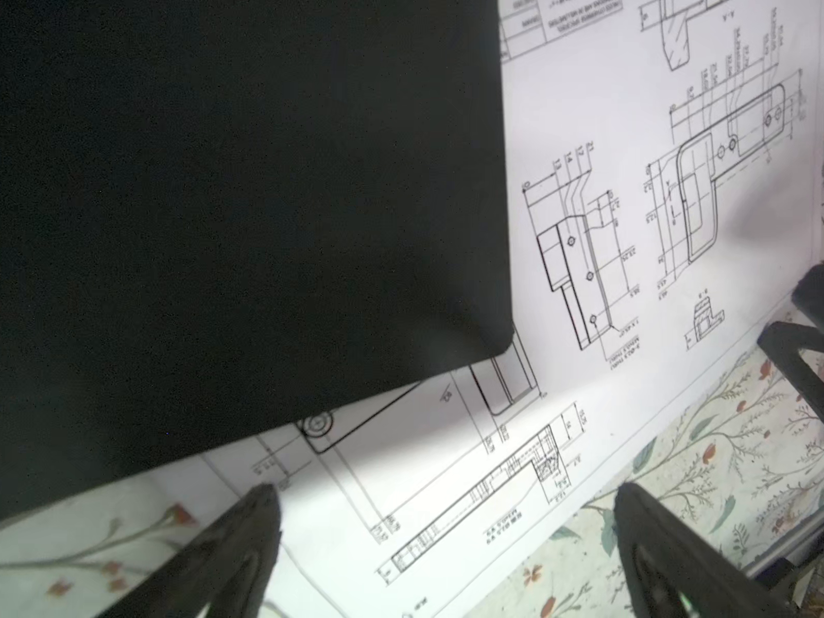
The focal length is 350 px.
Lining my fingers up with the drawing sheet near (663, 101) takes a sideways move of 3.0 in right.
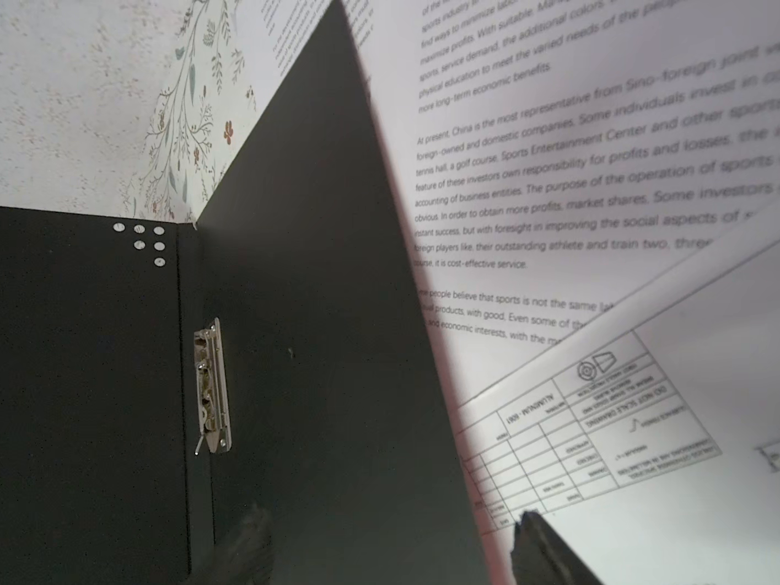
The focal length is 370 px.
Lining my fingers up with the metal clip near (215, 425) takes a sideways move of 5.8 in left.
